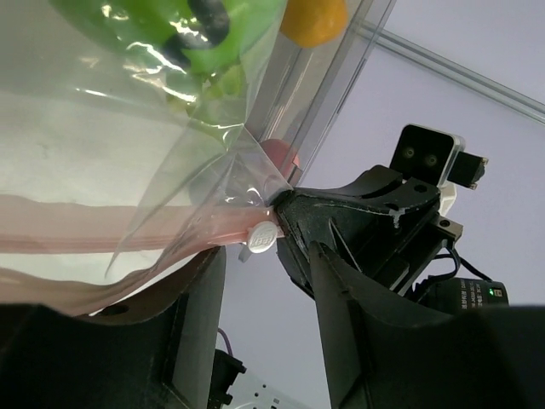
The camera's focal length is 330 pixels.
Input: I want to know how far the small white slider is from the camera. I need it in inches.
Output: 5.8 inches.
